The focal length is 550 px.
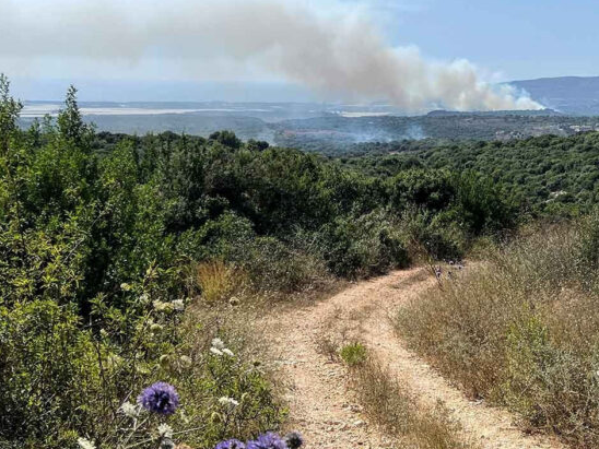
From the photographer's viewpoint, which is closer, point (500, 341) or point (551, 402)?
point (551, 402)

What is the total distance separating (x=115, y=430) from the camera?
2259 millimetres

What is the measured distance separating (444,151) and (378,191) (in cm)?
3394

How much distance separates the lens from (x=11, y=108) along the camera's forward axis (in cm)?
710

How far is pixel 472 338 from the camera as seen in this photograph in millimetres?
6191

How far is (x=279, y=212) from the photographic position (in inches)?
490

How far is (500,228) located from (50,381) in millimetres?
14815

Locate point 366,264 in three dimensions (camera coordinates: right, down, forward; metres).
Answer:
(1.43, 0.86, 11.67)

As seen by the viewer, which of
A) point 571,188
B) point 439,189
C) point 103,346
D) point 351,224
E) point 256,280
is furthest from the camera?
point 571,188

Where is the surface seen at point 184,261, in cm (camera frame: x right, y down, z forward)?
(-166, 54, 800)

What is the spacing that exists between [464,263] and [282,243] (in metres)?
4.36

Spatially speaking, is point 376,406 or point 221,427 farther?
point 376,406

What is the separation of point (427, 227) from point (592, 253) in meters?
6.35

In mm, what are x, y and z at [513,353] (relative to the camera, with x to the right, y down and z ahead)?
(1990, 1200, 5069)

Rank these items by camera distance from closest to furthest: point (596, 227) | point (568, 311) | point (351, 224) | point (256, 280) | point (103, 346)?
point (103, 346) < point (568, 311) < point (596, 227) < point (256, 280) < point (351, 224)

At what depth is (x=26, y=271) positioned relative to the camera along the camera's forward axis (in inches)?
113

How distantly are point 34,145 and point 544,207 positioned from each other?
20.2 m

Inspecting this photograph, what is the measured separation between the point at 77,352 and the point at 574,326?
172 inches

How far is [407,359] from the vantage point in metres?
6.52

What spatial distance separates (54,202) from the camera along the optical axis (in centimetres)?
500

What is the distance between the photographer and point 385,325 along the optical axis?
26.8 ft

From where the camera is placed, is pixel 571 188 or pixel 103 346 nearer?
pixel 103 346
